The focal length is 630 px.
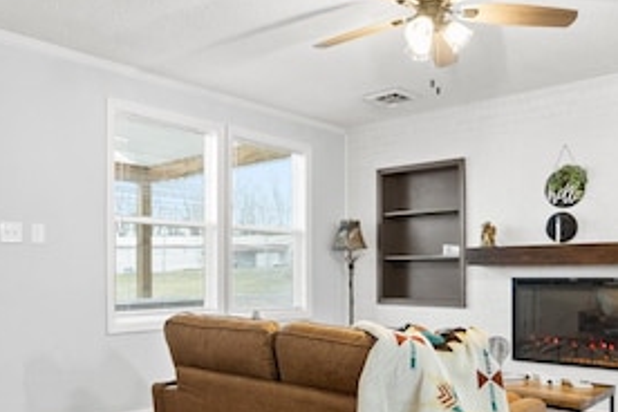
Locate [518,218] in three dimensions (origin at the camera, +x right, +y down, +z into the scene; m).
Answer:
(1.78, 0.12, 5.27)

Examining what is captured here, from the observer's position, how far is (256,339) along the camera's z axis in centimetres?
233

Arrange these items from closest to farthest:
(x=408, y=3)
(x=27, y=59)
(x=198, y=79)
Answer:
(x=408, y=3) → (x=27, y=59) → (x=198, y=79)

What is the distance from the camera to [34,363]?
156 inches

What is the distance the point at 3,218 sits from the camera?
155 inches

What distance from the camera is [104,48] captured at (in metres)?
4.28

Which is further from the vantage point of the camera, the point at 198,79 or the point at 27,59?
the point at 198,79

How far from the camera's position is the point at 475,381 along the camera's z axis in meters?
1.97

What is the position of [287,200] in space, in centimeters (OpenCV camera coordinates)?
(-20, -3, 605)

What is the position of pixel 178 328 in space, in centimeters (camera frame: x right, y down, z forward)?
(-56, 53, 264)

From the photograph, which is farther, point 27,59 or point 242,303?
point 242,303

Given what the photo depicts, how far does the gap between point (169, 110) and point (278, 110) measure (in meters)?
1.18

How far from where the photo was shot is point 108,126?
4.52 metres

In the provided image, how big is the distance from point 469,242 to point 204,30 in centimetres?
295

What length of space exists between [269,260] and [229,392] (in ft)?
11.2

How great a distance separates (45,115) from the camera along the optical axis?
4.21m

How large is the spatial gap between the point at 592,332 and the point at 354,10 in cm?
304

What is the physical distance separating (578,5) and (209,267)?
129 inches

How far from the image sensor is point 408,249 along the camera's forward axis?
6261 mm

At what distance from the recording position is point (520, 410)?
217 cm

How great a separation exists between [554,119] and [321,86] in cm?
191

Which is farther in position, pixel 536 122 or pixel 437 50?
pixel 536 122

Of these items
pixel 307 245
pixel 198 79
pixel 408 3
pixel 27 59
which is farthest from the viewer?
pixel 307 245
